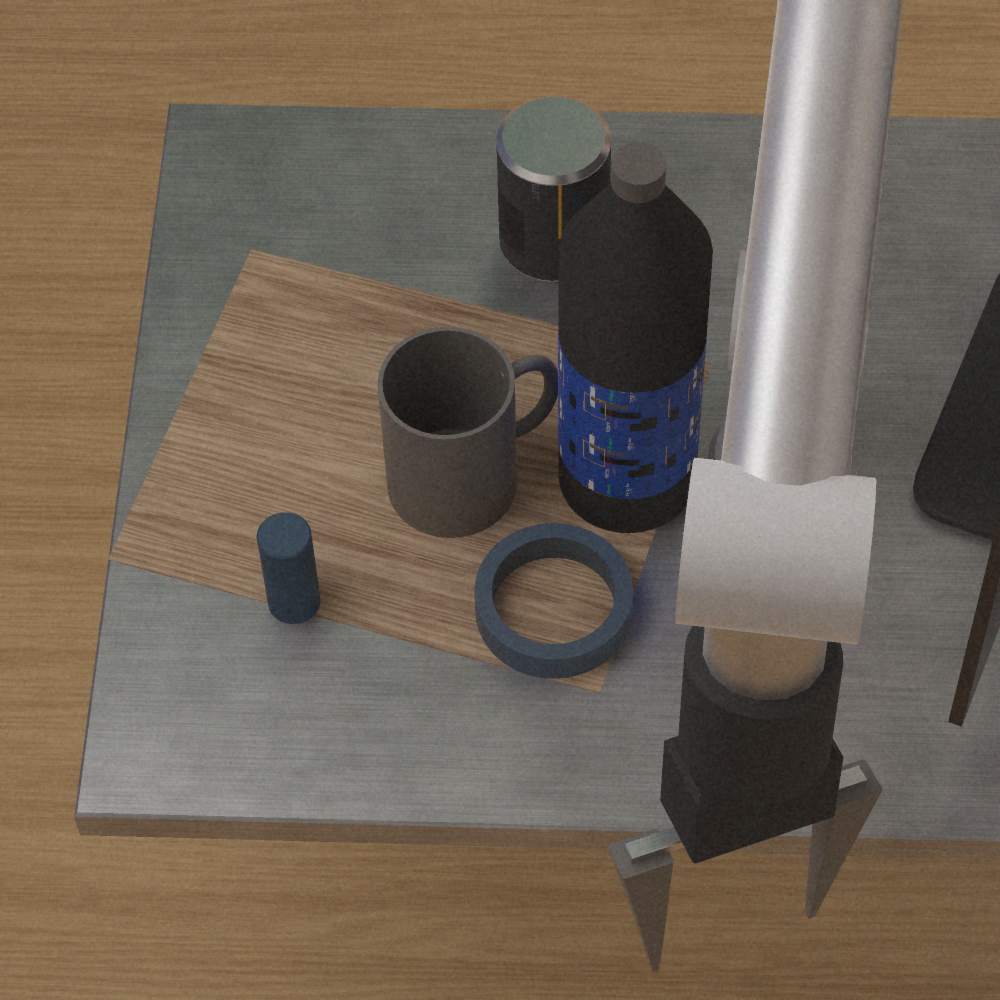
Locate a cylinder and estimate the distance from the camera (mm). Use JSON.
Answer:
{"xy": [289, 567], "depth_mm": 1680}

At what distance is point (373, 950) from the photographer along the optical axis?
2.367m

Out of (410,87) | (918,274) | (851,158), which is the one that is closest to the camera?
(851,158)

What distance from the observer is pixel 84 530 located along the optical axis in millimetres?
2598

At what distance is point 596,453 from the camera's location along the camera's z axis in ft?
5.586

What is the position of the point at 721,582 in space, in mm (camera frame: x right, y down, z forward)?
(92, 34, 1165)

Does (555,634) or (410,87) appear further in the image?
(410,87)

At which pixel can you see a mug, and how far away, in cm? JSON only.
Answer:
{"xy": [452, 402], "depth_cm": 178.4}

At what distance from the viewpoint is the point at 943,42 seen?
2.902 metres

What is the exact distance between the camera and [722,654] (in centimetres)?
122.1

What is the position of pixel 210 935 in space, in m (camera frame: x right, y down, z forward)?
(-0.245, 0.369, 2.377)

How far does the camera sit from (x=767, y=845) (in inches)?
65.71

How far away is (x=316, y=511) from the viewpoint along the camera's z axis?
1782 millimetres

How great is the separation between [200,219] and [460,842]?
1.618 ft

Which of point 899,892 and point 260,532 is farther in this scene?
point 899,892

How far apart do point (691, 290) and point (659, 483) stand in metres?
0.184

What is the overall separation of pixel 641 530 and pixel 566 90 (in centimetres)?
119.2

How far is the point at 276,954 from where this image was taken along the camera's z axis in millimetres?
2366

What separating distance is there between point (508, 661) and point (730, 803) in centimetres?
43.7
